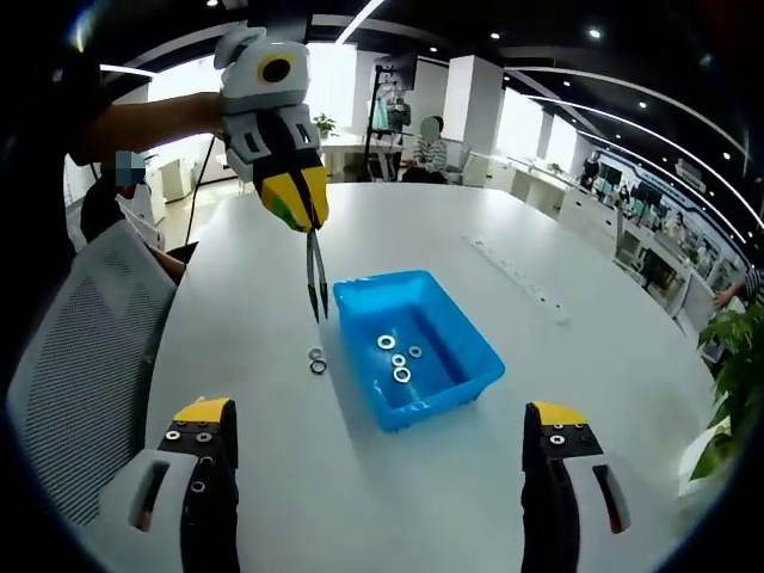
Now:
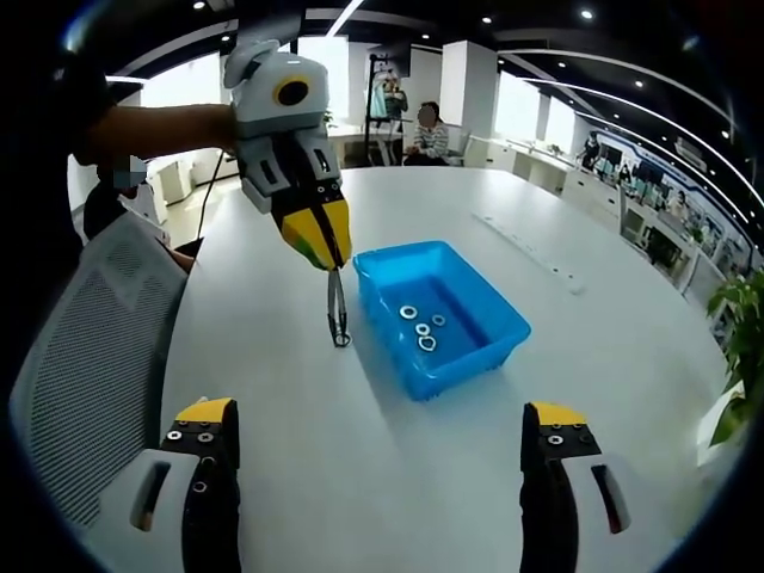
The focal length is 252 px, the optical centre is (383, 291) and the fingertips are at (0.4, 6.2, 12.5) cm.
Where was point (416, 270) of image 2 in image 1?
[396, 299]
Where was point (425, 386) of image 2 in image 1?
[394, 422]
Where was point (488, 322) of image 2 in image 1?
[465, 356]
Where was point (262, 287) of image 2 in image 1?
[248, 301]
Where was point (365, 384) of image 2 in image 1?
[339, 413]
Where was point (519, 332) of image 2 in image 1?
[494, 371]
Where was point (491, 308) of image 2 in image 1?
[468, 343]
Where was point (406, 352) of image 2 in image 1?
[378, 386]
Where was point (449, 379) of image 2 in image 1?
[420, 414]
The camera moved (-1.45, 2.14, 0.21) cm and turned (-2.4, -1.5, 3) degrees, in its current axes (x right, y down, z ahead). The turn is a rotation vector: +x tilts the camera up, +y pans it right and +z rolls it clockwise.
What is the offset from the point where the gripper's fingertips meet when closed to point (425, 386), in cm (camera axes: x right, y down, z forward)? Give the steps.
In image 1: (394, 422)
Lens distortion: too large to triangulate
Depth by eye: about 17.3 cm
Right of the camera: about 3.0 cm
Down from the camera: about 6.9 cm
Offset = (right, down, depth) - fingertips = (3.0, 6.9, 17.3) - (0.4, 6.2, 12.5) = (2.6, 0.7, 4.8) cm
Would closing now pinch that exact spot? no
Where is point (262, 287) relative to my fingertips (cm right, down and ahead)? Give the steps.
In image 1: (248, 301)
Lens distortion: too large to triangulate
Depth by eye: about 30.9 cm
Right of the camera: about -16.2 cm
Down from the camera: about -0.6 cm
Offset = (right, down, depth) - fingertips = (-16.2, -0.6, 30.9) - (0.4, 6.2, 12.5) = (-16.6, -6.8, 18.4) cm
Would closing now pinch that exact spot? no
